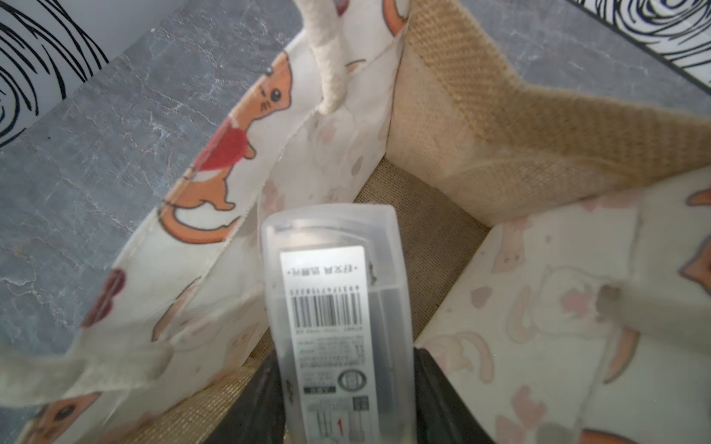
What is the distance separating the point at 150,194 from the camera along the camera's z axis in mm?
237

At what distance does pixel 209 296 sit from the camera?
0.108 m

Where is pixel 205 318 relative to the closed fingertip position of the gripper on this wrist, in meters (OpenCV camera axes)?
(-0.065, -0.009, 0.018)

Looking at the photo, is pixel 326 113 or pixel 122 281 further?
pixel 326 113

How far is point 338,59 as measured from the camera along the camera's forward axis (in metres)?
0.089

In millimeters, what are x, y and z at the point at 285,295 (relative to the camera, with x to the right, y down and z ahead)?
(-18, 20, 71)

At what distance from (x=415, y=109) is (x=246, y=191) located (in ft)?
0.355

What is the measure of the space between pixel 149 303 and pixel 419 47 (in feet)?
0.480

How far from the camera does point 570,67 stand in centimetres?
23.9

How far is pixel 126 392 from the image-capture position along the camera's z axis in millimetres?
90

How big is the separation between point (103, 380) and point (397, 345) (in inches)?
3.71

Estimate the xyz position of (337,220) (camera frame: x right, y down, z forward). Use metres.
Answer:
(-0.003, 0.000, 0.071)

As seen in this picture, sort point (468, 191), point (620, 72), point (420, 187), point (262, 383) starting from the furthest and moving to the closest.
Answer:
point (620, 72)
point (420, 187)
point (468, 191)
point (262, 383)

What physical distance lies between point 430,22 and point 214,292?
0.143 m

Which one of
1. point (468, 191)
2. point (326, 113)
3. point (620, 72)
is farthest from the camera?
point (620, 72)

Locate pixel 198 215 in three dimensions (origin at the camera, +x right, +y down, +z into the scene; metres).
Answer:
(-0.050, -0.002, 0.084)

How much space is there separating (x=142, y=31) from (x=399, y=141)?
0.385 m

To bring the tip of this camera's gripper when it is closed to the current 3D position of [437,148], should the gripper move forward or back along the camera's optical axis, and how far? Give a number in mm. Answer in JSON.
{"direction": "forward", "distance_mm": 73}

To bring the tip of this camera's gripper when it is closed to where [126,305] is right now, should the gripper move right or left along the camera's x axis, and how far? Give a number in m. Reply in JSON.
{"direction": "left", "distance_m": 0.071}

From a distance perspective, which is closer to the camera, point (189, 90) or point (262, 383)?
point (262, 383)

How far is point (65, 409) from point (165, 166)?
220 millimetres

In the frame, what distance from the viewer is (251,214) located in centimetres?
10.5

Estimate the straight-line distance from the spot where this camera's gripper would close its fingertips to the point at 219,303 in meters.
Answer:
0.067

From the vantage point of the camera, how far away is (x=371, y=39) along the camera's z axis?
3.83 inches

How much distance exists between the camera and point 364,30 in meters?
0.093

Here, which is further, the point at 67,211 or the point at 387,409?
the point at 67,211

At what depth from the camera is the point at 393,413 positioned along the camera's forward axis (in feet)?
0.239
